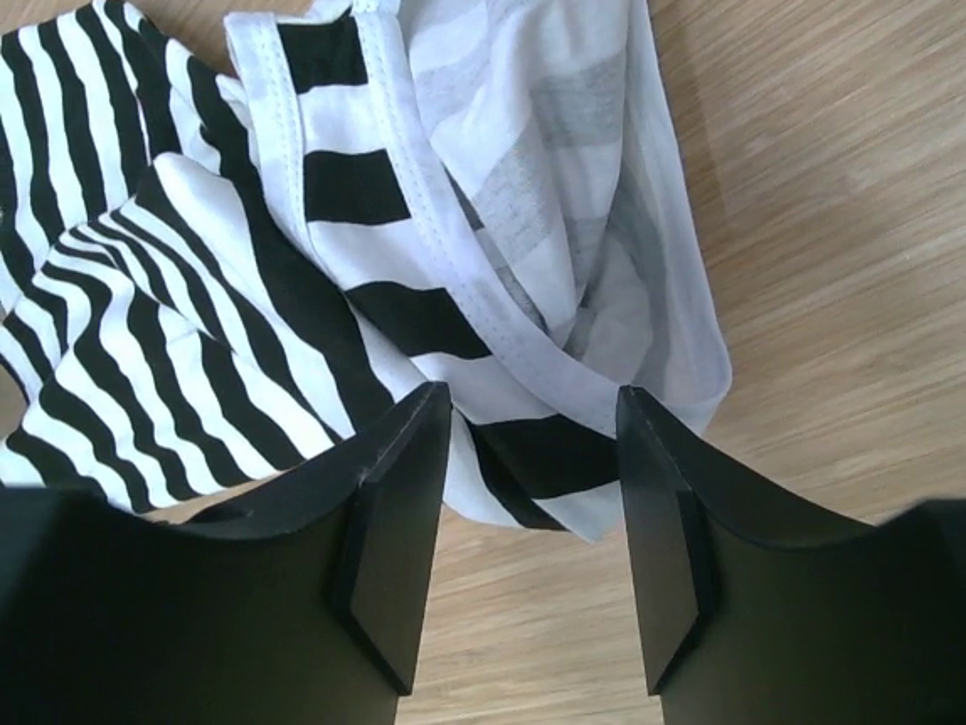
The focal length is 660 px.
Centering the tool tip on the striped cloth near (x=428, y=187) calls for a sideways translation of 2.6 cm to the left.
